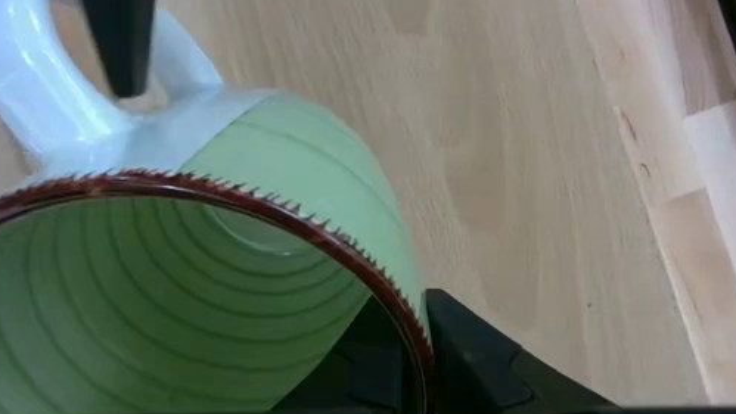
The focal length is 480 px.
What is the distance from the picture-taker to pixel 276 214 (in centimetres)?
6.6

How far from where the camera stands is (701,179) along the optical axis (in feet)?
1.182

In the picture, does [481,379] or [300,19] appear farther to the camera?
[300,19]

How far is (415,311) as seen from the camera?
7.9cm

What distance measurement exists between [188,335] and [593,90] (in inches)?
7.84

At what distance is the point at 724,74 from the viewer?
35.8 cm

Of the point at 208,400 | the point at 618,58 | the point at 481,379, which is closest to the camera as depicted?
the point at 481,379

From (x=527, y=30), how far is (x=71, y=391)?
0.719 feet

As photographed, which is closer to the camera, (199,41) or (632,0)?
(199,41)

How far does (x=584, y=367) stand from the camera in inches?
8.60

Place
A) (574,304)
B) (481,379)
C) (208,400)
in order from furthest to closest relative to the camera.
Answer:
1. (574,304)
2. (208,400)
3. (481,379)

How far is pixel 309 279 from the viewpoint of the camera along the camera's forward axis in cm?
14.2

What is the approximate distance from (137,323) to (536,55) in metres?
0.196

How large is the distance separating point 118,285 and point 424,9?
0.174 m

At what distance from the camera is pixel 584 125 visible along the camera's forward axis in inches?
8.69

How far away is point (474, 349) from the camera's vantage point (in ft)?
0.244

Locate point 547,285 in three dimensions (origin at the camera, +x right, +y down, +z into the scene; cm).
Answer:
(8.4, 3.7, 22.0)

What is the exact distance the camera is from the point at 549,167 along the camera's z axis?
22.1 centimetres

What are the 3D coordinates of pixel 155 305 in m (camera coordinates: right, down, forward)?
(-0.057, 0.027, 0.128)

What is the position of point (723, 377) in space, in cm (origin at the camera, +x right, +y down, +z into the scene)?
(28.3, 13.6, 36.5)

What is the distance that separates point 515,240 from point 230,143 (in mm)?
171

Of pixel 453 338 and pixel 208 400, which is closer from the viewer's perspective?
pixel 453 338
